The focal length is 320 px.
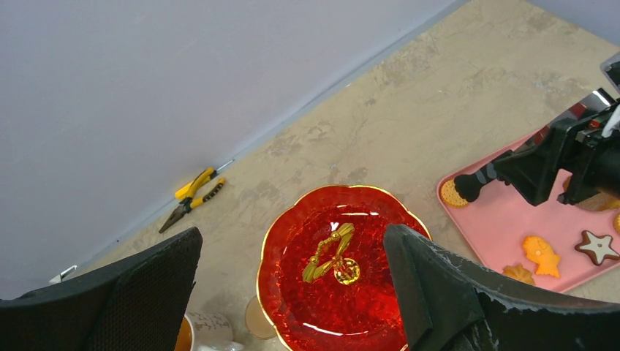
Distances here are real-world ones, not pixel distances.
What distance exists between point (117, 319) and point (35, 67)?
46.7cm

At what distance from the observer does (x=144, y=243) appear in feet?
2.04

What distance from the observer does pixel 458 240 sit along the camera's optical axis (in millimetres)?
490

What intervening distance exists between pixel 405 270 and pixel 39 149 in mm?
563

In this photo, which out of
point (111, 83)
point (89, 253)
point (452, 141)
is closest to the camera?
point (111, 83)

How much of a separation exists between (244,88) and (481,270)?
561 millimetres

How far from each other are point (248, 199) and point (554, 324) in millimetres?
583

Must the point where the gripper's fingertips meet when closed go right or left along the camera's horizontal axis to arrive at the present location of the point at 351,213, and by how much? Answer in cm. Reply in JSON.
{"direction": "right", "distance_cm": 4.2}

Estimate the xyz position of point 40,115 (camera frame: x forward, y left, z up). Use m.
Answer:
(0.433, 0.382, 0.088)

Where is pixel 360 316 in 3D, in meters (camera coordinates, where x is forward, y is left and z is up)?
(0.265, -0.039, -0.117)

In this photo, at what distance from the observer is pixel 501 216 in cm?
48.7

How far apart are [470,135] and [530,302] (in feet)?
1.85

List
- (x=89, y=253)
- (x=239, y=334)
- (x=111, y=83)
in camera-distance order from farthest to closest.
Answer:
(x=89, y=253) > (x=239, y=334) > (x=111, y=83)

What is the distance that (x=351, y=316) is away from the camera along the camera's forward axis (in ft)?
0.87

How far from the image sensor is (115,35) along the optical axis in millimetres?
416

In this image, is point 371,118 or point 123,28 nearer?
point 123,28

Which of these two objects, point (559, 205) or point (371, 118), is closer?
point (559, 205)

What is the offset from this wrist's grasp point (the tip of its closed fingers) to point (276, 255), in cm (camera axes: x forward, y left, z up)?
(14.9, 2.9, -4.8)

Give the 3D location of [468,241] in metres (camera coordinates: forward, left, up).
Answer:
(0.481, -0.237, -0.097)

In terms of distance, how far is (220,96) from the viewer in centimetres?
56.8

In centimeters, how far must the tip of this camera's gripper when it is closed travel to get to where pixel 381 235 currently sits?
16.0

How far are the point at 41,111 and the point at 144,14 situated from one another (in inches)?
7.74

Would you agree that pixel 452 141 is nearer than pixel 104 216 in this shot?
Yes

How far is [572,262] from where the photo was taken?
1.441 ft

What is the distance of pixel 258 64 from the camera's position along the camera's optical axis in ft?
1.86

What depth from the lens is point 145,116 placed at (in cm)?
51.8

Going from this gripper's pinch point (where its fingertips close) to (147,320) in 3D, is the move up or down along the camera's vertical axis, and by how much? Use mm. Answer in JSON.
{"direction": "down", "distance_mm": 20}
